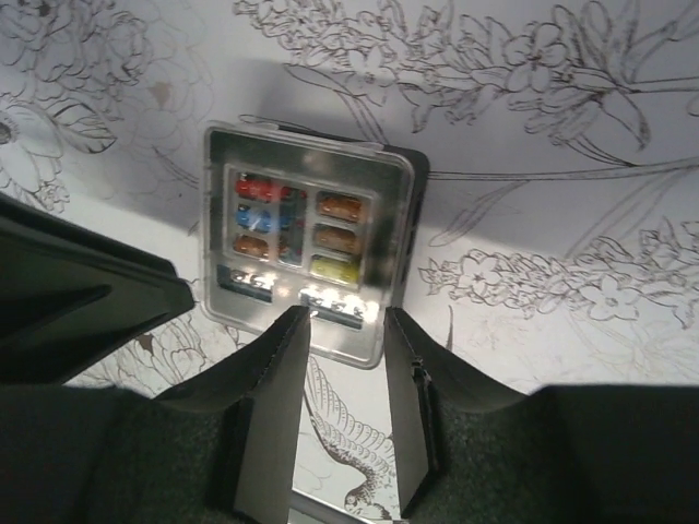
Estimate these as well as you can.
(1) please estimate depth for the point at (291, 320)
Solution: around 4.9 inches
(2) please estimate depth for the point at (412, 282)
Solution: around 7.7 inches
(3) please estimate depth for the point at (471, 402)
Solution: around 2.8 inches
(4) please estimate depth for the point at (445, 483)
Solution: around 2.4 inches
(5) please estimate depth for the point at (216, 226)
Solution: around 7.2 inches
(6) please estimate depth for the point at (613, 99)
Solution: around 5.8 inches
(7) What is the distance between the camera and the point at (252, 100)?
Solution: around 7.6 inches
(8) Please determine how far apart the point at (252, 100) and the point at (291, 320) are.
Solution: around 4.6 inches
